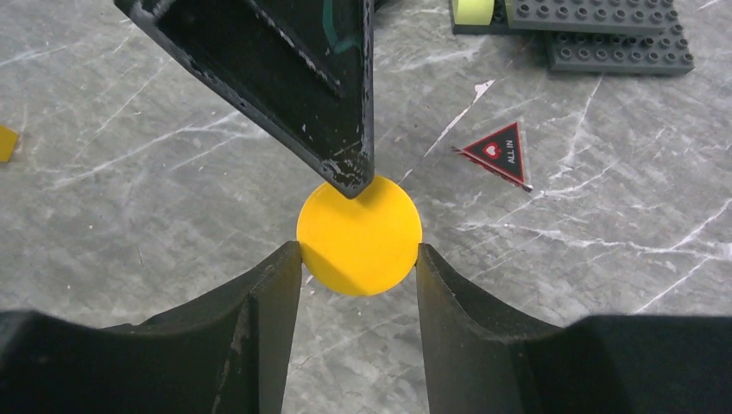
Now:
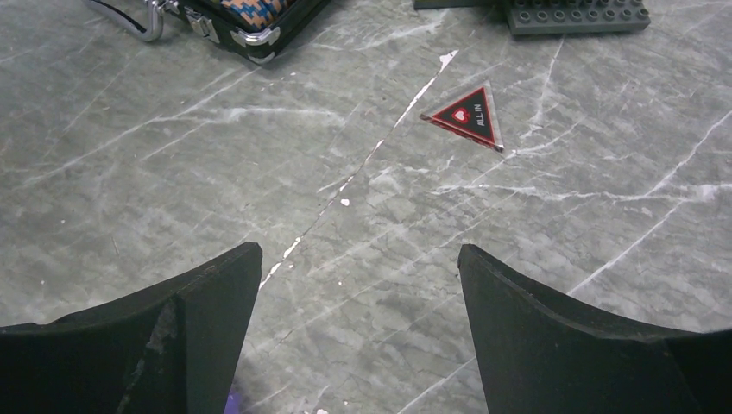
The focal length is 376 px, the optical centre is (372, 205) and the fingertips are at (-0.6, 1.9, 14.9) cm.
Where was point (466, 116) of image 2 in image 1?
[497, 152]
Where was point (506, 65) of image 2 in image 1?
[541, 100]
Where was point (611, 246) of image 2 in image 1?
[631, 298]
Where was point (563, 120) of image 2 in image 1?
[594, 163]
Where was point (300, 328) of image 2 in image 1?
[317, 355]
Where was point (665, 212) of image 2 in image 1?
[690, 268]
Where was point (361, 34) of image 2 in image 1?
[397, 56]
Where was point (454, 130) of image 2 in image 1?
[484, 165]
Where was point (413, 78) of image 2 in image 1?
[447, 106]
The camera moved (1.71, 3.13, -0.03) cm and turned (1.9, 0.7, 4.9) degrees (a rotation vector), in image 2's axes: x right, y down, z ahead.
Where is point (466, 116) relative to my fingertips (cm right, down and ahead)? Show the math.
In image 1: (497, 152)
Lens distortion: small
Without the rotation = (497, 152) rotated by (-1.9, -0.7, -4.9) degrees = (487, 155)
Disparity in y = 155 - 116 = 39 px
Pixels from centre = 155 - 205 = -50 px
Depth = (focal length * move down - pixels from centre * move ahead) / disparity = (376 * 3.13 - (-50) * (-0.03)) / 39 = (1176.88 - 1.5) / 39 = 1175.38 / 39 = 30.1 cm
Right of the camera = (x - centre x) * depth / focal length = (466 - 372) * 30.1 / 376 = 7.5 cm
Down from the camera = (y - centre y) * depth / focal length = (116 - 205) * 30.1 / 376 = -7.1 cm
Offset = (right, down, depth) - fingertips = (7.5, -7.1, 30.1) - (-0.6, 1.9, 14.9) = (8.1, -9.0, 15.2) cm
Would closing now pinch that exact spot? no
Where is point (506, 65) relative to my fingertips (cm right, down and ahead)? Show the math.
In image 1: (541, 100)
Lens distortion: small
Without the rotation = (541, 100) rotated by (-1.9, -0.7, -4.9) degrees = (525, 100)
Disparity in y = 100 - 65 = 35 px
Pixels from centre = 100 - 205 = -105 px
Depth = (focal length * move down - pixels from centre * move ahead) / disparity = (376 * 3.13 - (-105) * (-0.03)) / 35 = (1176.88 - 3.15) / 35 = 1173.73 / 35 = 33.5 cm
Right of the camera: about 12.0 cm
Down from the camera: about -12.6 cm
Offset = (right, down, depth) - fingertips = (12.0, -12.6, 33.5) - (-0.6, 1.9, 14.9) = (12.6, -14.5, 18.6) cm
Would closing now pinch that exact spot? no
